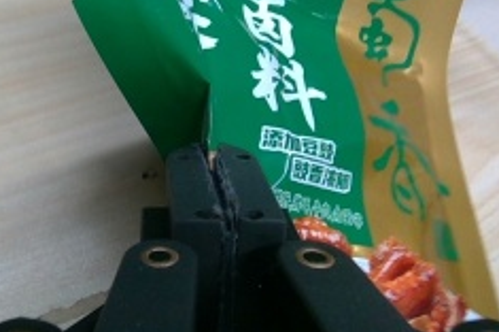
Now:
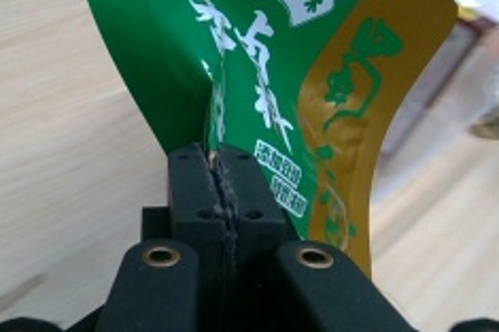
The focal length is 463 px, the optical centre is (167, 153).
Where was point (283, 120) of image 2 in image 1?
moved
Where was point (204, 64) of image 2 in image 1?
moved
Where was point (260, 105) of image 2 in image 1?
moved
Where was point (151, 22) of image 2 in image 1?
moved
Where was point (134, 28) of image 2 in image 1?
moved
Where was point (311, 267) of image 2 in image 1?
on the gripper
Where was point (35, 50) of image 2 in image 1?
out of view
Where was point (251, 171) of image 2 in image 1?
on the gripper
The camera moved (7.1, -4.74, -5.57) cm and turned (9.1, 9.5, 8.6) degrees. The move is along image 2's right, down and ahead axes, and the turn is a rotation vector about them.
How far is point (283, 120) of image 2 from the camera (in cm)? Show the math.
In image 1: it moved, so can't triangulate
Depth: about 16.3 cm
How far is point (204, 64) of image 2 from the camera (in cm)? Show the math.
In image 1: it moved, so can't triangulate
Depth: about 12.8 cm
